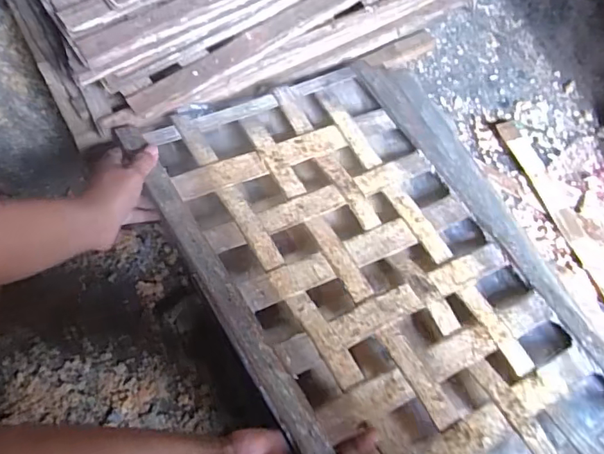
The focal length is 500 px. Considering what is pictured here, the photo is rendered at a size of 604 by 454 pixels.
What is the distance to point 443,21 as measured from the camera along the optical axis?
84.8cm

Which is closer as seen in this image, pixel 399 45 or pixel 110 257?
pixel 110 257

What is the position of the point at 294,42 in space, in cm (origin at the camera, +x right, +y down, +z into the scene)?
(-0.9, -23.9, 65.3)

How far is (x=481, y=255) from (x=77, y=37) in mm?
480

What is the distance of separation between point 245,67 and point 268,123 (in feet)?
0.25

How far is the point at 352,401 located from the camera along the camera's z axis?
0.45m

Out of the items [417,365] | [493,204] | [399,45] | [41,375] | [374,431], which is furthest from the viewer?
[399,45]

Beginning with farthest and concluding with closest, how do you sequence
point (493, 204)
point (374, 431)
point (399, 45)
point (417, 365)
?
point (399, 45) → point (493, 204) → point (417, 365) → point (374, 431)

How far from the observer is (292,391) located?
1.422 feet

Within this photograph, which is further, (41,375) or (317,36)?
(317,36)

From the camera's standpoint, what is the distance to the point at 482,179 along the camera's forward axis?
64.7cm

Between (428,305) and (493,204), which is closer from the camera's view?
(428,305)

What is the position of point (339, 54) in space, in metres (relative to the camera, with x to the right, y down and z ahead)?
(0.053, -0.244, 0.715)

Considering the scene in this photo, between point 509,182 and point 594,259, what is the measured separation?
0.492 feet

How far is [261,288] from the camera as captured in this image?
1.617 feet

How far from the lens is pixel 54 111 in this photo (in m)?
0.75

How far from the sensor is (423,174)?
621mm

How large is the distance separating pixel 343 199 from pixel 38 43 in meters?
0.46

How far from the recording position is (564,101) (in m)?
0.82

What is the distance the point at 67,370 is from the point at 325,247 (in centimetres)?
31.8

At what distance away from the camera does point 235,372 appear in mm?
570

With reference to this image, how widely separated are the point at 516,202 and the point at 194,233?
0.46m

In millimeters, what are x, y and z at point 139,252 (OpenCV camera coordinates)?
(-206, 32, 642)
